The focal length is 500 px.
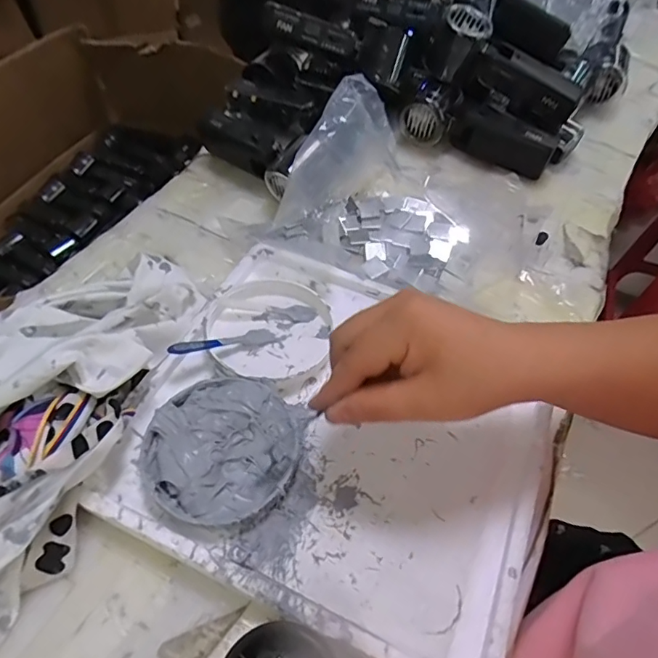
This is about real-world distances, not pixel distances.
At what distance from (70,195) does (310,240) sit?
0.693 meters

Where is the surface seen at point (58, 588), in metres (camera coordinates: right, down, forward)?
(-0.158, 0.151, 0.293)

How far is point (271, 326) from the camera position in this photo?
0.404 m

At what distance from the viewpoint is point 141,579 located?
30.0cm

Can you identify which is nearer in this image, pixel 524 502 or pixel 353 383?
pixel 353 383

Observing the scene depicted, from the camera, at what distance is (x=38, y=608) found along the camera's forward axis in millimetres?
286

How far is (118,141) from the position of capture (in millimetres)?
1031

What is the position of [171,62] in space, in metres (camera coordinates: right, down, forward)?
(-0.280, -0.473, 0.892)

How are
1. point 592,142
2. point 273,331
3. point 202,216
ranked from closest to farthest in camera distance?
point 273,331 < point 202,216 < point 592,142

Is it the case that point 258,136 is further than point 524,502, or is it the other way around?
point 258,136

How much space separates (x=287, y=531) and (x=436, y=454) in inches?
4.41

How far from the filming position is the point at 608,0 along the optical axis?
2.055ft

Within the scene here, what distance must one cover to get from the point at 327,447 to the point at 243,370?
0.087 metres

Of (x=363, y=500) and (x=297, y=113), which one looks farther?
(x=297, y=113)

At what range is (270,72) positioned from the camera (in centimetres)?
56.1

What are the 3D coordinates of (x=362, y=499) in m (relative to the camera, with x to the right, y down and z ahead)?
(0.022, 0.110, 0.324)

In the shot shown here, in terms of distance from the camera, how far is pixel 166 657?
27.4 cm

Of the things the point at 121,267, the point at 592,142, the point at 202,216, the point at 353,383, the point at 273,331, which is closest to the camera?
the point at 353,383

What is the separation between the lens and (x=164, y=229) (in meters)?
0.492

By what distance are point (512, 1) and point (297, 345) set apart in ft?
1.578

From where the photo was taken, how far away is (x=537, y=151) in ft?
1.690

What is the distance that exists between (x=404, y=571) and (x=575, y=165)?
0.470 metres

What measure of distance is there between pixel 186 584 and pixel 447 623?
15.3 cm
